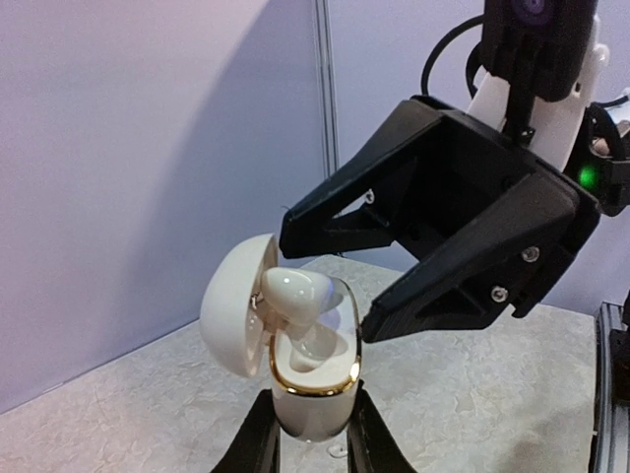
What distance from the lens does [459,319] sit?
10.9 cm

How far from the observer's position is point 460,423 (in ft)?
1.166

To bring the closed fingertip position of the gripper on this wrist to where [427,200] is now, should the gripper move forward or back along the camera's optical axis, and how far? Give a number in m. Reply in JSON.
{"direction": "forward", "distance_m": 0.052}

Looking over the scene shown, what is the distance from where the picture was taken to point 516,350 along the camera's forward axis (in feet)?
1.532

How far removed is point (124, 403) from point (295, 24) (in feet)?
2.917

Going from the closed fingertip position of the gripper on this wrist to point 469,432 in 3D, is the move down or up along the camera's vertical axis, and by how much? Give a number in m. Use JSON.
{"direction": "down", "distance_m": 0.198}

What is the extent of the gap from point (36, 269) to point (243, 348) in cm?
55.0

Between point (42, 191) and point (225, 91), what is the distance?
0.406 meters

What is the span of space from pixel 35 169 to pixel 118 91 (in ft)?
0.629

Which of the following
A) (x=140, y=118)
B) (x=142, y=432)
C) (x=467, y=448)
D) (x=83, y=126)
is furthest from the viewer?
(x=140, y=118)

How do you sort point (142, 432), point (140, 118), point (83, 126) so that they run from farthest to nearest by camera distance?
1. point (140, 118)
2. point (83, 126)
3. point (142, 432)

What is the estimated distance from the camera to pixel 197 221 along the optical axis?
0.640 metres

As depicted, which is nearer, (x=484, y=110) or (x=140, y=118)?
(x=484, y=110)

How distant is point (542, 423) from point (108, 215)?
728mm

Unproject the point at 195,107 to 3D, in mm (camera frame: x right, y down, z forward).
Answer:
(-227, -239, 594)

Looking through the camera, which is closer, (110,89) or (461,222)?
(461,222)

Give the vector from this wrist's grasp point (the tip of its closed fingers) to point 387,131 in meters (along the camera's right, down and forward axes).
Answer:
(0.027, -0.089, 0.024)

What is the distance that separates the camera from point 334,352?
79 millimetres

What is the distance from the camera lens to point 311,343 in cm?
8.1

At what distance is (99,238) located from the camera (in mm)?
492

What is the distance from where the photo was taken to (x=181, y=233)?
615 mm

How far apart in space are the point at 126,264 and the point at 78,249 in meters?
0.096

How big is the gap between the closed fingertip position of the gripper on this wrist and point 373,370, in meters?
0.429

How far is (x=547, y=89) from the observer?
0.288ft

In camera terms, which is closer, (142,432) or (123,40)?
(142,432)

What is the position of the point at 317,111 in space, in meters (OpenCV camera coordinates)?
(0.013, -0.319, 0.856)

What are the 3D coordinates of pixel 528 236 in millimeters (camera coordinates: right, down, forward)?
(63, 1, 85)
